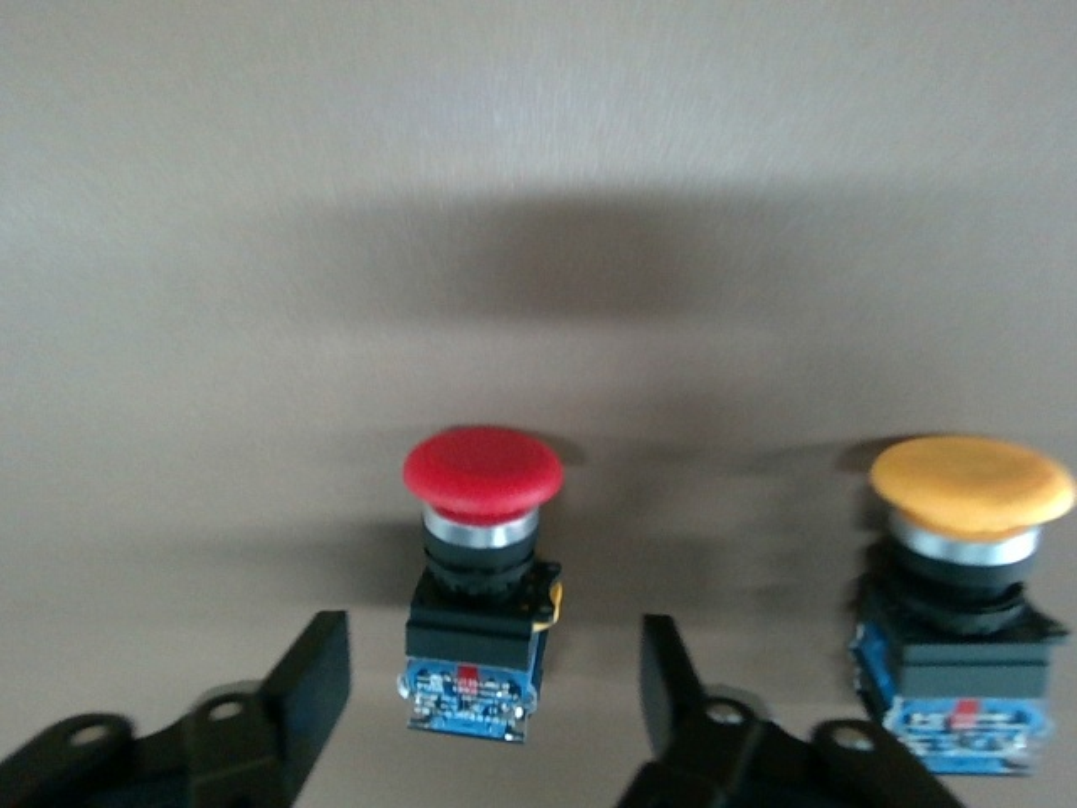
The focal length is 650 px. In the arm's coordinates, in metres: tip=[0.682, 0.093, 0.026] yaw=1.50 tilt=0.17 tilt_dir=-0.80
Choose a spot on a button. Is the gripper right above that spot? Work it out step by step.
Button: at (480, 566)
Going straight down, the gripper lands at: (500, 642)
Offset right in the picture ~ -0.004 m
Offset up in the picture ~ 0.020 m
Picture right, in the arm's axes = (cos(yaw), sin(yaw)) = (cos(1.50), sin(1.50)) = (0.071, 0.997)
Picture up, in the arm's axes = (-sin(yaw), cos(yaw)) = (-0.997, 0.071)
Move = offset right * picture right + offset up * picture up = -0.004 * (0.071, 0.997) + 0.020 * (-0.997, 0.071) = (-0.020, -0.003) m
New position = tip + move = (0.682, 0.093) + (-0.020, -0.003) = (0.662, 0.090) m
Distance to move = sqrt((-0.020)**2 + (-0.003)**2) = 0.02022 m
Lined up (within 0.02 m)? 0.02022 >= 0.02, so no
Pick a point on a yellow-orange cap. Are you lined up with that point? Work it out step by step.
Yellow-orange cap: at (971, 485)
Going straight down, the gripper lands at: (500, 642)
Offset right in the picture ~ 0.109 m
Offset up in the picture ~ 0.044 m
Picture right, in the arm's axes = (cos(yaw), sin(yaw)) = (cos(1.50), sin(1.50)) = (0.071, 0.997)
Picture up, in the arm's axes = (-sin(yaw), cos(yaw)) = (-0.997, 0.071)
Move = offset right * picture right + offset up * picture up = 0.109 * (0.071, 0.997) + 0.044 * (-0.997, 0.071) = (-0.036, 0.112) m
New position = tip + move = (0.682, 0.093) + (-0.036, 0.112) = (0.646, 0.205) m
Distance to move = sqrt((-0.036)**2 + 0.112**2) = 0.118 m
Lined up (within 0.02 m)? 0.118 >= 0.02, so no
